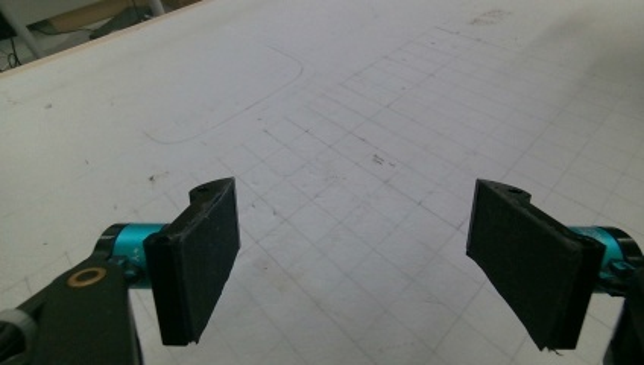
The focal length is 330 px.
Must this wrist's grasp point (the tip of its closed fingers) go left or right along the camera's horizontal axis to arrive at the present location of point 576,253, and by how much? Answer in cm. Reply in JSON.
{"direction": "right", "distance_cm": 4.0}

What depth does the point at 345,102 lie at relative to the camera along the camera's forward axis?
254 mm

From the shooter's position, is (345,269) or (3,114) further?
(3,114)

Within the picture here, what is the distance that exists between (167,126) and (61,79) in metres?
0.154

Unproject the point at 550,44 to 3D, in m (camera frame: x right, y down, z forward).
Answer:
(0.205, -0.123, 0.294)

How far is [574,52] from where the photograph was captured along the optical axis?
0.931ft

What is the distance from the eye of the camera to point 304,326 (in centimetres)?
14.5

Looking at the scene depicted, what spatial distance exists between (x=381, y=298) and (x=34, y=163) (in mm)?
252

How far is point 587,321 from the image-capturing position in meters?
0.138

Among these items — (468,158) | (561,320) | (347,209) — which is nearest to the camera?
(561,320)

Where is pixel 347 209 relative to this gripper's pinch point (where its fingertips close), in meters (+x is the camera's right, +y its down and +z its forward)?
(0.004, 0.008, 0.072)

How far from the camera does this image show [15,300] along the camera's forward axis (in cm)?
16.1

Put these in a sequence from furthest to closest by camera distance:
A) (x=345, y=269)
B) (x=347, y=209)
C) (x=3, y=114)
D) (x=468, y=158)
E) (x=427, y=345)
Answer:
(x=3, y=114), (x=468, y=158), (x=347, y=209), (x=345, y=269), (x=427, y=345)

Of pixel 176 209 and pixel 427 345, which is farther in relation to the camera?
pixel 176 209

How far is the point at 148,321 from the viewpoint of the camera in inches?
5.88

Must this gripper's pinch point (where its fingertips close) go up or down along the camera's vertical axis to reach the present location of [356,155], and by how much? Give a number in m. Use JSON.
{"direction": "up", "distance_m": 0.025}

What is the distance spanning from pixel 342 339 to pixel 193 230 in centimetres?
9.5

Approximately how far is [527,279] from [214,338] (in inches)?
4.92

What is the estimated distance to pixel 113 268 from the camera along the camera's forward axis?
67 mm

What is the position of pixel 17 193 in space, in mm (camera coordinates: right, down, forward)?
(-196, 7, 210)

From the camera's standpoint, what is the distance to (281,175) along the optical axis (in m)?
0.206

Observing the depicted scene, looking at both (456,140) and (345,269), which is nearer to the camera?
(345,269)

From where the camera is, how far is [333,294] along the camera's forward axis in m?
0.154

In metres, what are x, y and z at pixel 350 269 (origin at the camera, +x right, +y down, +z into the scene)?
(0.014, 0.043, 0.161)

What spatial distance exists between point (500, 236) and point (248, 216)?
0.134 meters

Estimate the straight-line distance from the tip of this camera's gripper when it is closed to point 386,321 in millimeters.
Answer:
64

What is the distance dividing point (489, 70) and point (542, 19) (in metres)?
0.124
